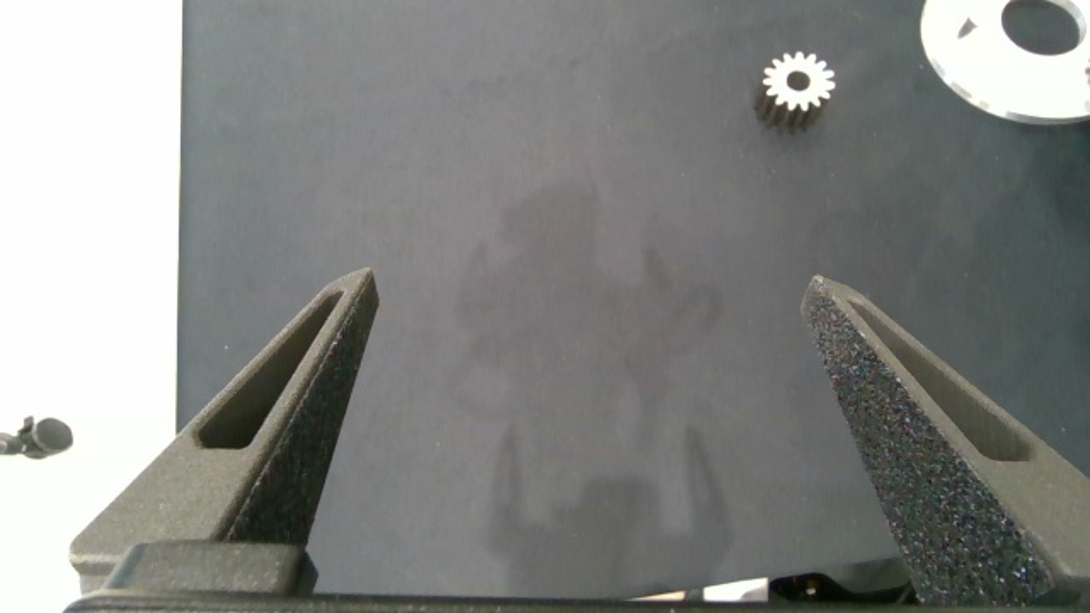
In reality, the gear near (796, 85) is 0.040 m wide.
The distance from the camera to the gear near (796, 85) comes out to 0.355 m.
